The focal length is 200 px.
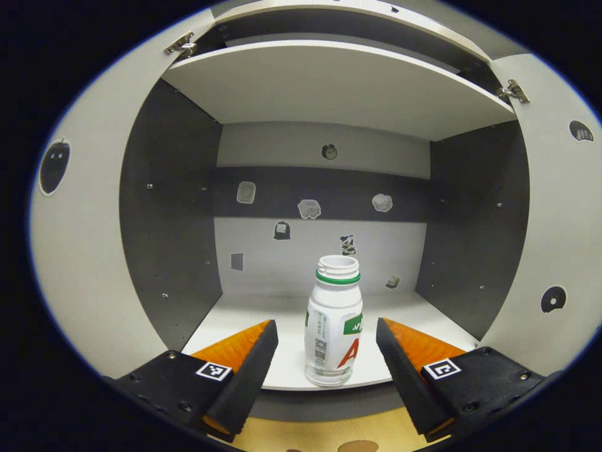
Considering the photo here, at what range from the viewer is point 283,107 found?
299 mm

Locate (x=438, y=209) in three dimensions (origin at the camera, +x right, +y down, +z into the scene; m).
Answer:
(0.292, -0.042, 0.354)

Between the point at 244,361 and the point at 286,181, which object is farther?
the point at 286,181

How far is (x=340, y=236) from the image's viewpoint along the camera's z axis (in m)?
0.402

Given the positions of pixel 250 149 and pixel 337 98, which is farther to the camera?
pixel 250 149

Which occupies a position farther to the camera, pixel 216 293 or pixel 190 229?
pixel 216 293

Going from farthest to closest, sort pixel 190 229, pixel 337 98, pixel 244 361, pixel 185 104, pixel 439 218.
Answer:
1. pixel 439 218
2. pixel 190 229
3. pixel 337 98
4. pixel 185 104
5. pixel 244 361

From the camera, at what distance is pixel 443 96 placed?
17.1 centimetres

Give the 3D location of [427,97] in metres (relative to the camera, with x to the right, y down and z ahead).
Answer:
(0.172, -0.216, 0.189)

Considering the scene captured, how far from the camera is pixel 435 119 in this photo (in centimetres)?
25.0

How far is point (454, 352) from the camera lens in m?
0.065

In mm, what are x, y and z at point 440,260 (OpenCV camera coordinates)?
(289, 83, 339)

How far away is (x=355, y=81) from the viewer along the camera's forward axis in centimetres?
19.5

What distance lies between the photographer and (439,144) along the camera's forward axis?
33.4cm

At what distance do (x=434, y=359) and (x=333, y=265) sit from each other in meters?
0.107

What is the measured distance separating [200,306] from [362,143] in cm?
48.2

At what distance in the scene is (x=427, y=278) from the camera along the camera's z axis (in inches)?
14.87

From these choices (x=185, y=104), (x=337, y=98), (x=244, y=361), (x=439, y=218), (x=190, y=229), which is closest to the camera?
(x=244, y=361)

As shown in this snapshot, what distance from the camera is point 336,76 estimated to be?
188 mm

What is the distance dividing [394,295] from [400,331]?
1.179 feet

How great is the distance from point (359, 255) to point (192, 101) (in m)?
0.463

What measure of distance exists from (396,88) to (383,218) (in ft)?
0.951

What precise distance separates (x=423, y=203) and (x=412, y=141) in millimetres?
167
